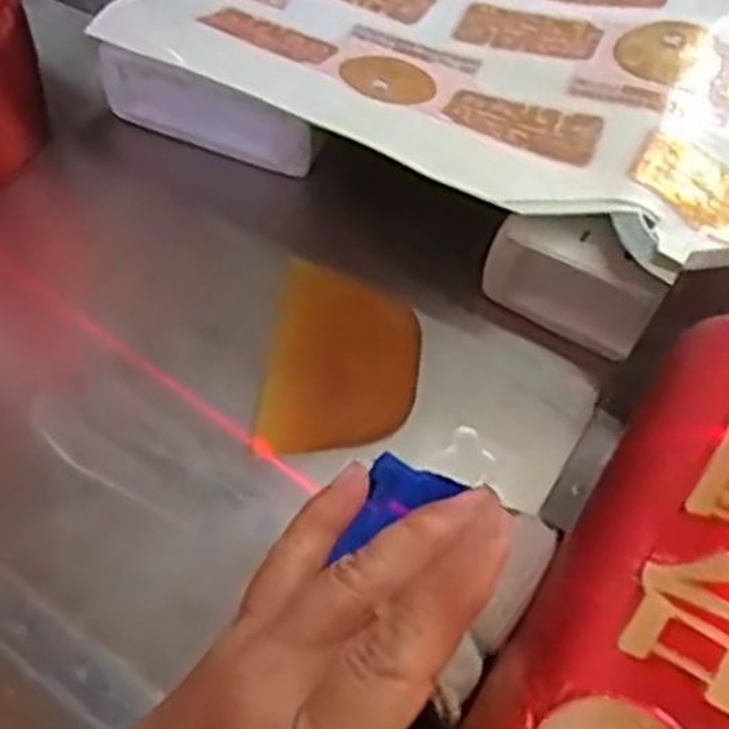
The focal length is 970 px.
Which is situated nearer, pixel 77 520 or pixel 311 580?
pixel 311 580

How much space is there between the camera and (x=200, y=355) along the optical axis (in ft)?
1.257

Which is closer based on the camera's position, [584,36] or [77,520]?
[77,520]

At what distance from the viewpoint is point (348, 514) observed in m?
0.304

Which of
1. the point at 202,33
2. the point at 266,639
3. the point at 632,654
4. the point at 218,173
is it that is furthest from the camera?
the point at 218,173

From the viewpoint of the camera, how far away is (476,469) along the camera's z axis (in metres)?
0.387

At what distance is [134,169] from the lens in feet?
1.471

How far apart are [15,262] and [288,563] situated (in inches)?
7.91

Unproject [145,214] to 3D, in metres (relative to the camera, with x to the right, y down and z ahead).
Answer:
(-0.098, -0.068, 0.427)

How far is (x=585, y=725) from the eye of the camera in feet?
0.776

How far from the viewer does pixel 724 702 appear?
0.230 metres

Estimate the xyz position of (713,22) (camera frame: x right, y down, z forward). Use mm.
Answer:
(146, -145, 417)

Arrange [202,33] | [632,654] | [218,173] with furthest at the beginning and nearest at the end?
[218,173], [202,33], [632,654]

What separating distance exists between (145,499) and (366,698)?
0.150 metres

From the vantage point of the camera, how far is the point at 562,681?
244 millimetres

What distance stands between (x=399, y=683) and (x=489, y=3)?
31.6 cm

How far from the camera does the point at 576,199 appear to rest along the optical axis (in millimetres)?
369

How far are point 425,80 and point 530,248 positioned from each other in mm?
86

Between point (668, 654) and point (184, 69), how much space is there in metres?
0.282

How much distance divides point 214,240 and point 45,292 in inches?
3.08

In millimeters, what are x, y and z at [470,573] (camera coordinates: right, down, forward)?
(25, 50, 247)

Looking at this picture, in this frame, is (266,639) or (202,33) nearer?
(266,639)

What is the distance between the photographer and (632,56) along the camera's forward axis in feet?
1.343
